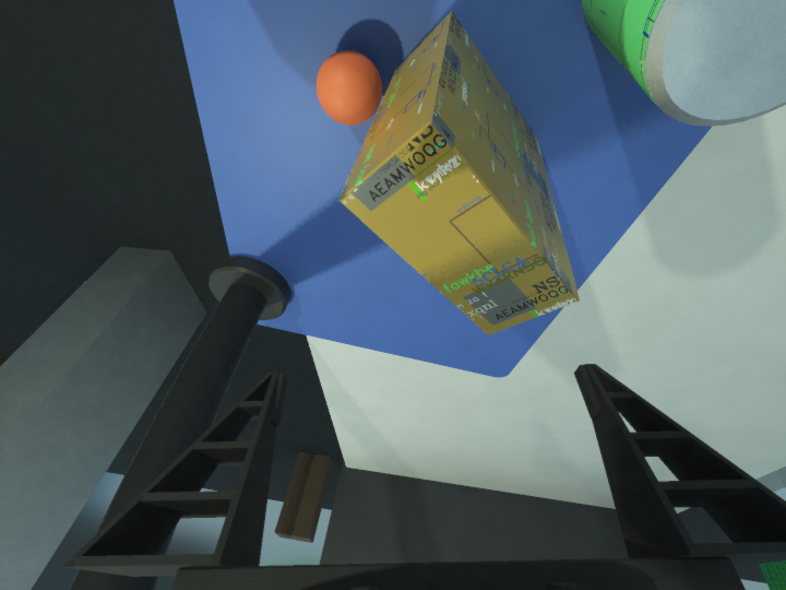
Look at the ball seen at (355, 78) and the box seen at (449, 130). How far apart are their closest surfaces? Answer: 8 mm.
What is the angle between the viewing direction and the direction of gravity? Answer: 48 degrees.
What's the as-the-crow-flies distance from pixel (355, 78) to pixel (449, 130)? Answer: 132 mm.
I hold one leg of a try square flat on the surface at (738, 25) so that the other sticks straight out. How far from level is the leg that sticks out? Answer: 90 degrees.
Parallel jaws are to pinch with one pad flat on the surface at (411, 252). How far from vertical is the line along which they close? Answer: 0 degrees.
